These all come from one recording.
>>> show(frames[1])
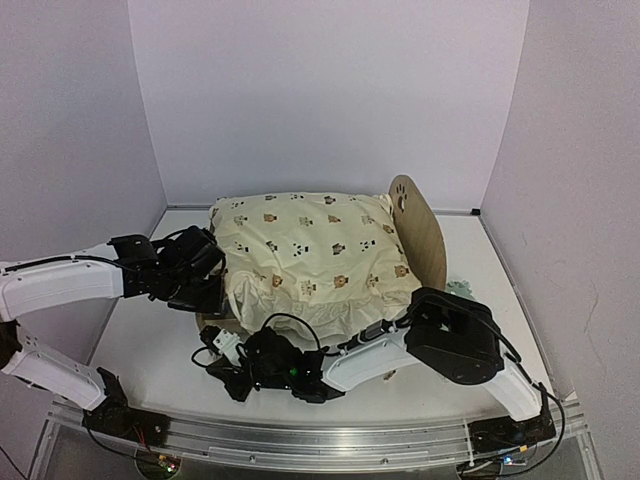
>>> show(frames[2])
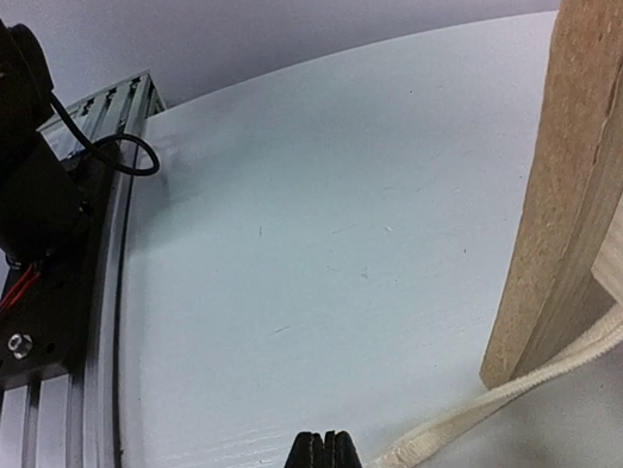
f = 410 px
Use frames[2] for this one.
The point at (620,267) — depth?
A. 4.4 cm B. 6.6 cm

B

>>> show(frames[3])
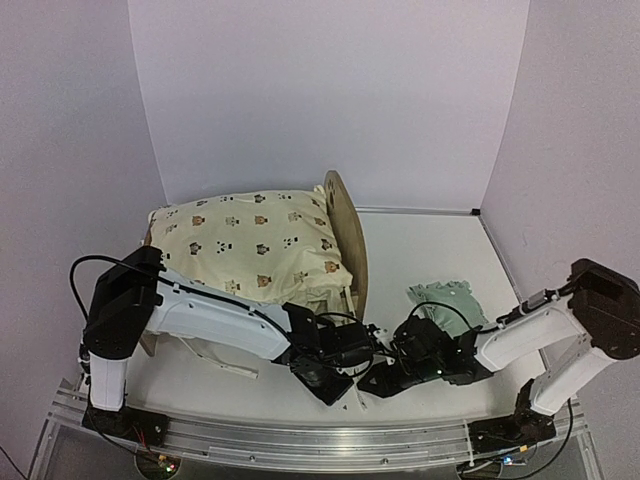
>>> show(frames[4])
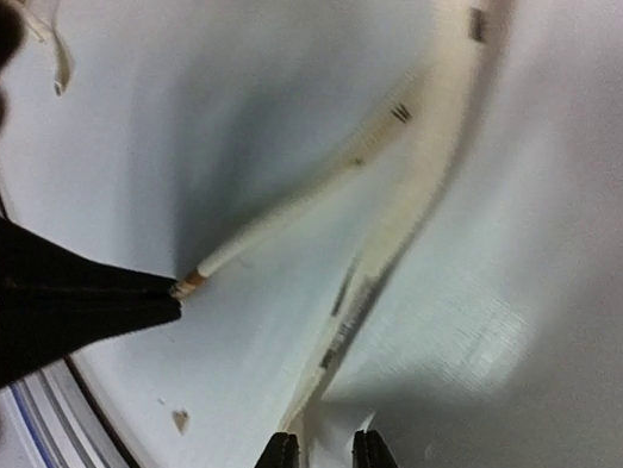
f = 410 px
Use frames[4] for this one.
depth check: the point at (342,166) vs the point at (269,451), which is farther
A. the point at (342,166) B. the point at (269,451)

A

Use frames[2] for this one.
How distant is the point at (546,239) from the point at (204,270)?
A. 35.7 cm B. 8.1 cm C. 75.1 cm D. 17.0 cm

D

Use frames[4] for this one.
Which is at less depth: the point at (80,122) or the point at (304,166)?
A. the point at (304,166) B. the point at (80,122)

A

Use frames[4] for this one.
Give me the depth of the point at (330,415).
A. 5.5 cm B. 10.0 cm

B

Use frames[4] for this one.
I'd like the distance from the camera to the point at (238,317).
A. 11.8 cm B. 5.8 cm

A

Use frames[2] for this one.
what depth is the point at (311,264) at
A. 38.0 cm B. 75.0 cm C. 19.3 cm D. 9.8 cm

C

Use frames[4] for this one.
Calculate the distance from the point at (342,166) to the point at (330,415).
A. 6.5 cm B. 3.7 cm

A

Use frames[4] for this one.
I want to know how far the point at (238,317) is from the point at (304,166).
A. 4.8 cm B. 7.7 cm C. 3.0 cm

A

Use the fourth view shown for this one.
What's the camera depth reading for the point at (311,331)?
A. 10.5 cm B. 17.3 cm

A

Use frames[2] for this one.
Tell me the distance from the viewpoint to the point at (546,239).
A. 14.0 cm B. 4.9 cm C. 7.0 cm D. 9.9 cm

C

